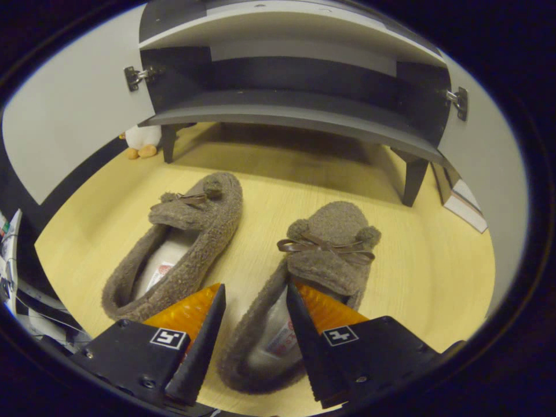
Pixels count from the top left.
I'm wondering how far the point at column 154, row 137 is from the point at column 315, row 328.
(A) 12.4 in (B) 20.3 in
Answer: B
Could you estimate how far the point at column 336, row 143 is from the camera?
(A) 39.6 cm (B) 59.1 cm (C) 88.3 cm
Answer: A
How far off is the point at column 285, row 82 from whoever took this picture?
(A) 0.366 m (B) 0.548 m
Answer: A
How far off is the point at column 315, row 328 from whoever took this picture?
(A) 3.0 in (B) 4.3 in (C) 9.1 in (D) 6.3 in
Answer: A
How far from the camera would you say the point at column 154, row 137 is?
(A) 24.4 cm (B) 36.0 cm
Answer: B
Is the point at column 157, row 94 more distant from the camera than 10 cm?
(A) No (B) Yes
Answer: B
